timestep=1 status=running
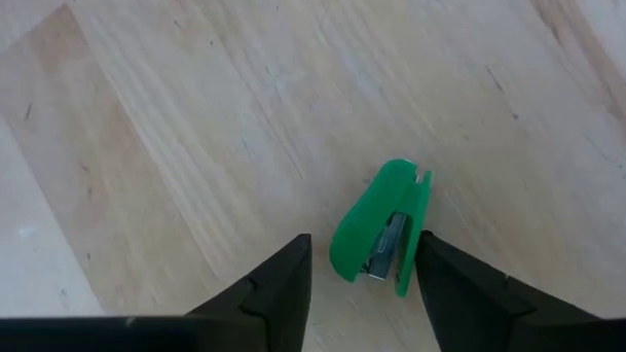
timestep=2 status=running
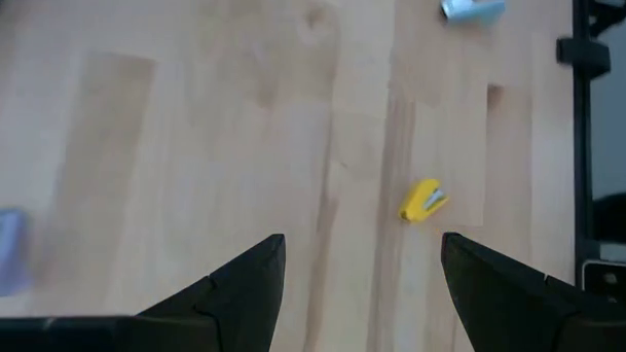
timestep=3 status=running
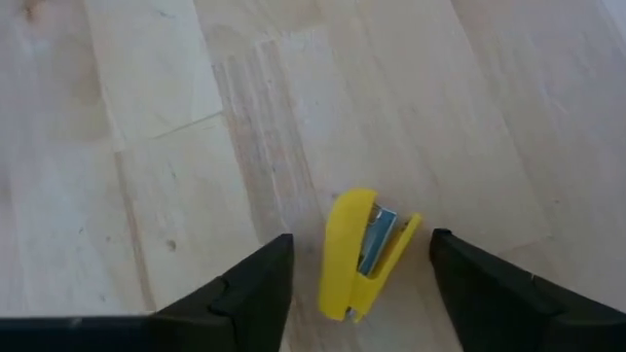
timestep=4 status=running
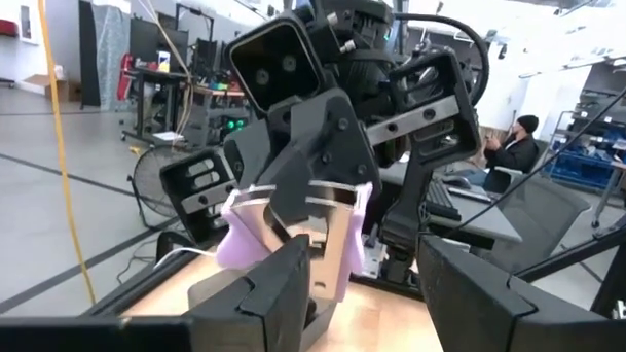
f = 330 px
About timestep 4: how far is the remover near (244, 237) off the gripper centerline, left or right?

left 3.8 cm

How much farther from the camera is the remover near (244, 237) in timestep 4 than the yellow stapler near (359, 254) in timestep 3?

2.0 cm

